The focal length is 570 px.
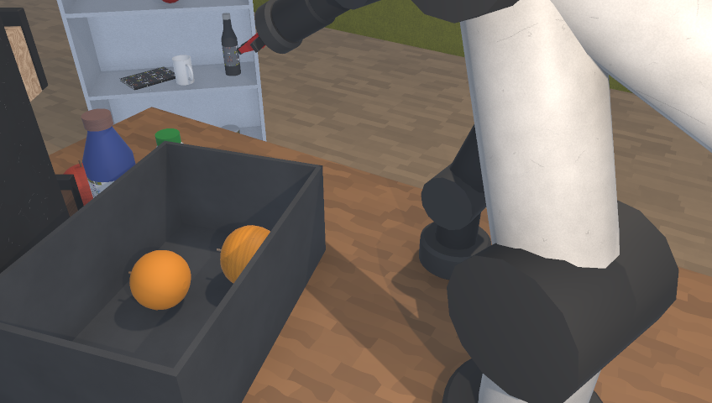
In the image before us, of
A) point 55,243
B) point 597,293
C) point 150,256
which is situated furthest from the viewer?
point 150,256

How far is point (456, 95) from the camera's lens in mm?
2825

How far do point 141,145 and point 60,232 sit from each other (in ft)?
1.351

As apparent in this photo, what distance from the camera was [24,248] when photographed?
0.539 metres

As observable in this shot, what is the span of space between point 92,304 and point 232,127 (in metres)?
1.896

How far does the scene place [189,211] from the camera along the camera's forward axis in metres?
0.721

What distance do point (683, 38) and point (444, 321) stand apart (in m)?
0.394

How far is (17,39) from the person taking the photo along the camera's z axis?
21.92 inches

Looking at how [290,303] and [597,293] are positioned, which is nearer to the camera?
[597,293]

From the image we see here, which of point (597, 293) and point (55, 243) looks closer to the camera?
point (597, 293)

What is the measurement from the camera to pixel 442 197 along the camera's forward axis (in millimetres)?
601

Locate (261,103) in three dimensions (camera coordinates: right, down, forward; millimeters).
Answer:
(-364, -377, 2182)

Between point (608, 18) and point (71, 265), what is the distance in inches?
20.00

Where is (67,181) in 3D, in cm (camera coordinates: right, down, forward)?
(-33.5, -2.3, 65.7)

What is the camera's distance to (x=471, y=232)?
630 mm

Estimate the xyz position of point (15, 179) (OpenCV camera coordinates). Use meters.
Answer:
(-0.316, -0.021, 0.526)

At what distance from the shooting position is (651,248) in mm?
366

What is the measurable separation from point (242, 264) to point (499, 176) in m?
0.332

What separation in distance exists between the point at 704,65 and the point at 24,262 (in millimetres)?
520

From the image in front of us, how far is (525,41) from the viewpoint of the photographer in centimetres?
30.2

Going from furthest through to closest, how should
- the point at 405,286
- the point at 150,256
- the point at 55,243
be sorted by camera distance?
the point at 405,286
the point at 150,256
the point at 55,243

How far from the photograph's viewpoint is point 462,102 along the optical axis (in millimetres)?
2758

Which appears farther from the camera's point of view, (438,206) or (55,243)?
(438,206)
